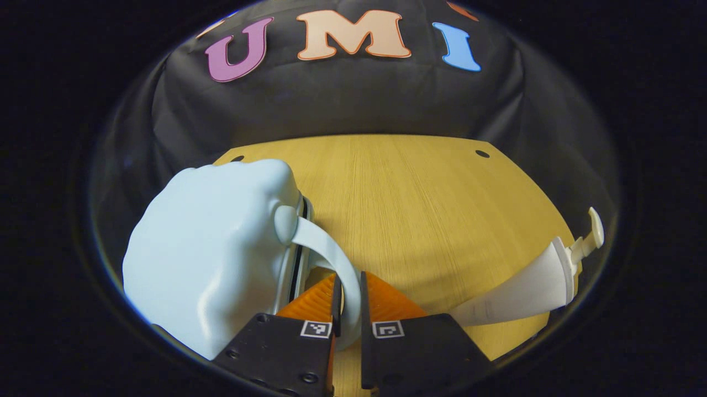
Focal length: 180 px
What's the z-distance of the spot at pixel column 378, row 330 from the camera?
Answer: From where the picture was taken, the spot at pixel column 378, row 330 is about 2.4 in away.
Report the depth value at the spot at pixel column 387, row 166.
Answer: The distance between the lens and the spot at pixel column 387, row 166 is 16.2 in.
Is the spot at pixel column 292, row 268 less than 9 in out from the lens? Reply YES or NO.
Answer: YES
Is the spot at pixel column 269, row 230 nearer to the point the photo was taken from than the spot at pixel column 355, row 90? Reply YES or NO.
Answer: YES
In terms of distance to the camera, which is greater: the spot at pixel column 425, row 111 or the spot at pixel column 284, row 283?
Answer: Between the spot at pixel column 425, row 111 and the spot at pixel column 284, row 283, the object deeper in the scene is the spot at pixel column 425, row 111.
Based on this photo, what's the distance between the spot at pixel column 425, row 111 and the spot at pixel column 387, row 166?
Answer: Taking depth into account, the spot at pixel column 425, row 111 and the spot at pixel column 387, row 166 are 12.5 in apart.
